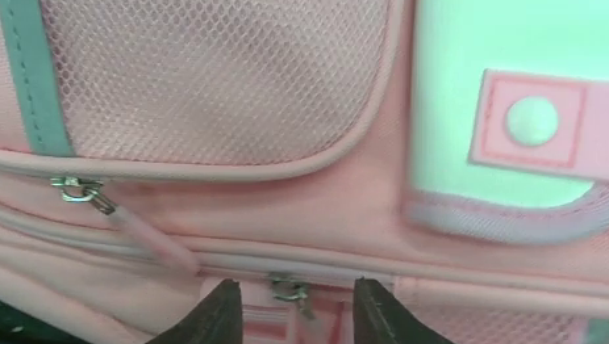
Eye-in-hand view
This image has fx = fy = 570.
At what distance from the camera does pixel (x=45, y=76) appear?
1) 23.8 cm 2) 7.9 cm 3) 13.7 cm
3) 13.7 cm
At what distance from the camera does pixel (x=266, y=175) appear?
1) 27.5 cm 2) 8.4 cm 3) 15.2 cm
3) 15.2 cm
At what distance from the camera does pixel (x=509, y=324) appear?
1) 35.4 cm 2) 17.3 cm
2) 17.3 cm
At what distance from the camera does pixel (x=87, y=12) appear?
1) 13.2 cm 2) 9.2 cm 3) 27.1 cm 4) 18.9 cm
1) 13.2 cm
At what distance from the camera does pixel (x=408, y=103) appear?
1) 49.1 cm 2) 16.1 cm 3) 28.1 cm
2) 16.1 cm
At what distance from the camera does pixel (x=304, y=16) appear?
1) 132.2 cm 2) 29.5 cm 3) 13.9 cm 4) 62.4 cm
3) 13.9 cm
